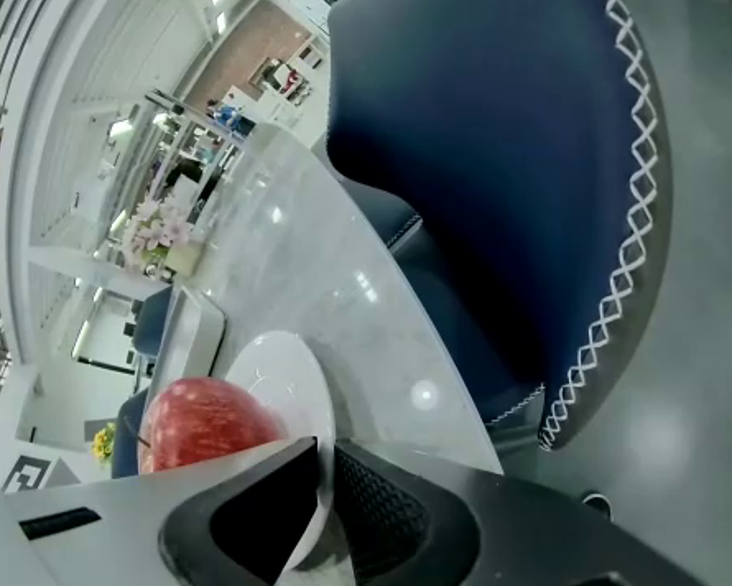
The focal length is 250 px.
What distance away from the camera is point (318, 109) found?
3612 mm

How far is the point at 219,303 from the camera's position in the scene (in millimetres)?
302

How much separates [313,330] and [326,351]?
0.068ft

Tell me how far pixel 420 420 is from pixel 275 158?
1.393ft

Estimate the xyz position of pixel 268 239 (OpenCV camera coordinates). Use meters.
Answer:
(-0.106, -0.061, 0.260)

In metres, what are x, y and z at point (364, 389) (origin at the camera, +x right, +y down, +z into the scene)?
(0.000, 0.048, 0.119)

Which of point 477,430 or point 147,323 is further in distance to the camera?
point 147,323

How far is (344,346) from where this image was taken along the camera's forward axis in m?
0.14

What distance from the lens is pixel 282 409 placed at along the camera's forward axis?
0.14m

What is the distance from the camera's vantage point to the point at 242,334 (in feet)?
0.73

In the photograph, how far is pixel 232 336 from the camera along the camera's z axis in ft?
0.78

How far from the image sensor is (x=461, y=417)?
88 mm

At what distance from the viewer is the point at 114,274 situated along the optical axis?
6.566 ft

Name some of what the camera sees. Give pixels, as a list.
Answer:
- apple (201, 420)

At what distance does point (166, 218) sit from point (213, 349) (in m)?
0.41

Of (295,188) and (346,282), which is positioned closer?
(346,282)

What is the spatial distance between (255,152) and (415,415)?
2.116 ft

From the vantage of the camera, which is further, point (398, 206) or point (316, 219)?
point (398, 206)
